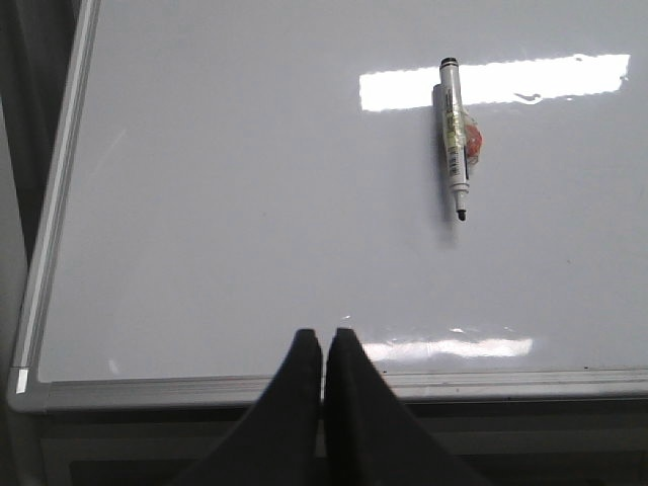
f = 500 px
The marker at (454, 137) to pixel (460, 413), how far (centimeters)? 19.6 cm
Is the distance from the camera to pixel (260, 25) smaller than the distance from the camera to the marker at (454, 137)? no
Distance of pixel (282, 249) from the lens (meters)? 0.372 m
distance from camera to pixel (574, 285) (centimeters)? 36.1 cm
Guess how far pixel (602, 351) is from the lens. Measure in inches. 13.7 in
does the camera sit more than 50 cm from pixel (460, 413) no
